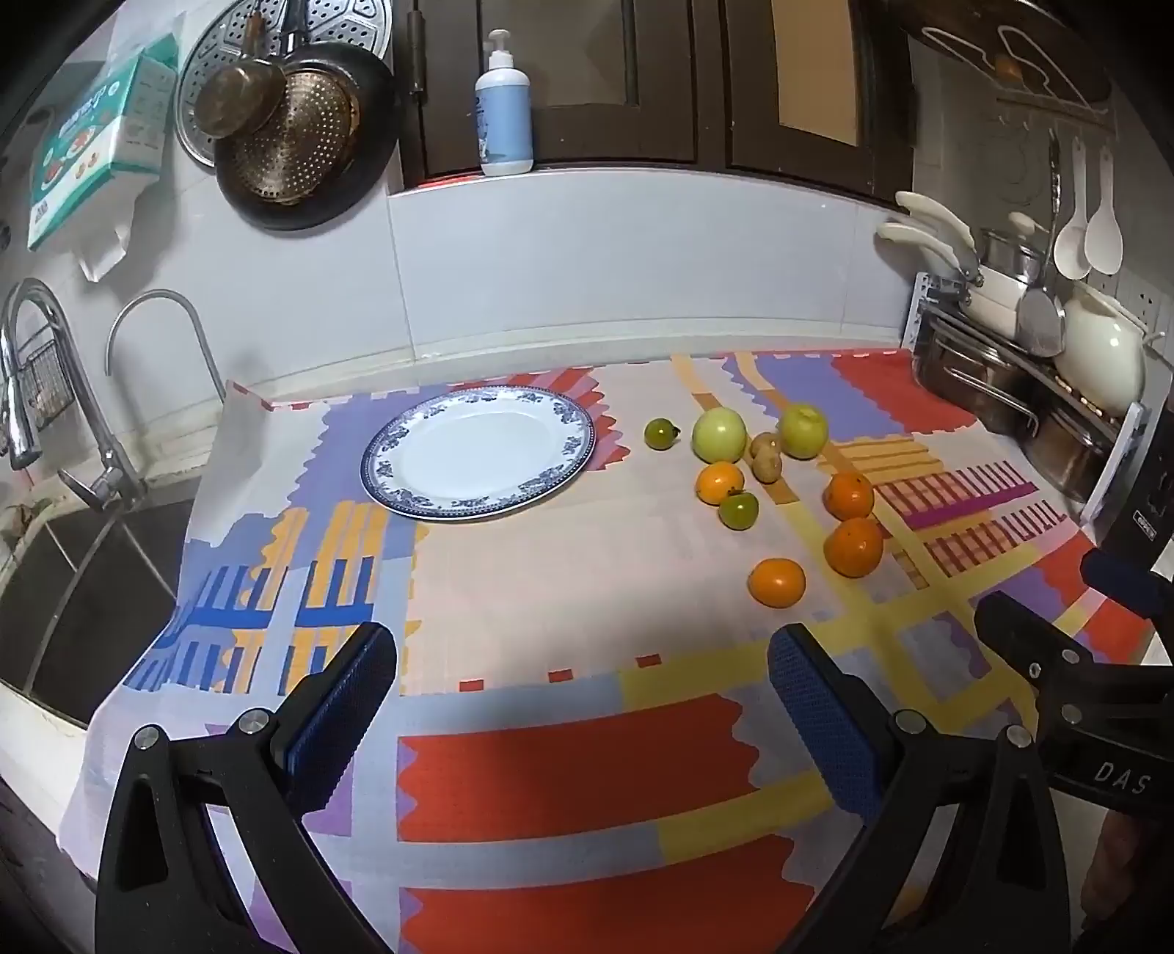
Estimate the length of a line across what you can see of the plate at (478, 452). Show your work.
Real span ≈ 21.7 cm
Edges: (362, 481), (592, 423)
Apparent span = √((592 − 362)² + (481 − 423)²) = 237 px
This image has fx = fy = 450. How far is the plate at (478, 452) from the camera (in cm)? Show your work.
Depth = focal length × real span ÷ apparent span = 450 × 21.7 ÷ 237 = 41.2 cm
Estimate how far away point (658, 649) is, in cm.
24.7
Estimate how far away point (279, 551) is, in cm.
31.6
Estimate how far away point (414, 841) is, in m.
0.158
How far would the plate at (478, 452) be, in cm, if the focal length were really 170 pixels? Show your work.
Depth = focal length × real span ÷ apparent span = 170 × 21.7 ÷ 237 = 15.6 cm
